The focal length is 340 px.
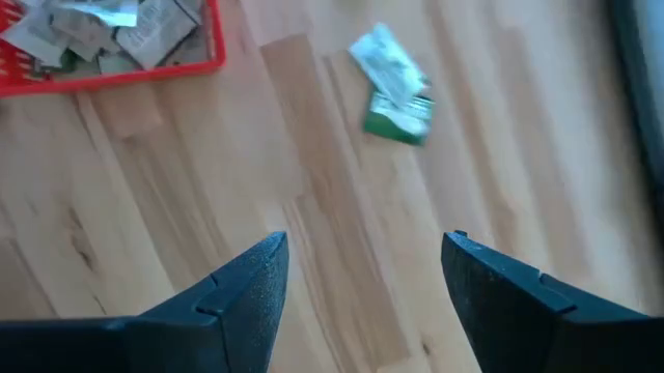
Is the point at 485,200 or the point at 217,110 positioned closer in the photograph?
the point at 217,110

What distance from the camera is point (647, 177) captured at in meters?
0.291

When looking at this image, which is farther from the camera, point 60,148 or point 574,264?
point 574,264

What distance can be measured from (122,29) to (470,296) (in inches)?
9.98

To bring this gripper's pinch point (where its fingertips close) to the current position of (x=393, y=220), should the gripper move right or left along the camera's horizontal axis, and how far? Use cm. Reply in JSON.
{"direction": "right", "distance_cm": 3.8}

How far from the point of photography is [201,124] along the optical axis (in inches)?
10.21

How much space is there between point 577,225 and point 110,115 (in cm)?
40.0

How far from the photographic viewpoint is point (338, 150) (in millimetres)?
271

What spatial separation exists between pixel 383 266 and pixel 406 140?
0.108 metres

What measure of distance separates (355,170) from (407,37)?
114mm

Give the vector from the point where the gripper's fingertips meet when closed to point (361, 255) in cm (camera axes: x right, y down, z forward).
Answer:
(1.1, 3.9, 17.3)

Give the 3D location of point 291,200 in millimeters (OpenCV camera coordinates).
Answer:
(-37, 11, 272)

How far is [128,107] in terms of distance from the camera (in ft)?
0.830

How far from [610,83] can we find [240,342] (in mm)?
357

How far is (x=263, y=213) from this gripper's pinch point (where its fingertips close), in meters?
0.176

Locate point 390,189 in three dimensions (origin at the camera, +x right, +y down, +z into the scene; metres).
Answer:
(0.045, 0.001, 0.279)

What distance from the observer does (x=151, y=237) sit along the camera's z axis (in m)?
0.265

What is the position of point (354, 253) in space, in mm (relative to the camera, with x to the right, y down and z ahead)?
(15, 55, 281)

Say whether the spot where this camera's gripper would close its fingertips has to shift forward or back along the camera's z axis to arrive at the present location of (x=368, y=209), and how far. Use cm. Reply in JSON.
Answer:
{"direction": "forward", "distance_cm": 17.0}

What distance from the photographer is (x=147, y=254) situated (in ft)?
0.871

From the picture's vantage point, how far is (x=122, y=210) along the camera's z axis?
0.854ft

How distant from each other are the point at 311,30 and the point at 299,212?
5.67 inches

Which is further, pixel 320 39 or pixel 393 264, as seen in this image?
pixel 393 264

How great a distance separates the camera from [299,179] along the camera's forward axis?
0.271 metres

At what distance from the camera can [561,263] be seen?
0.299m
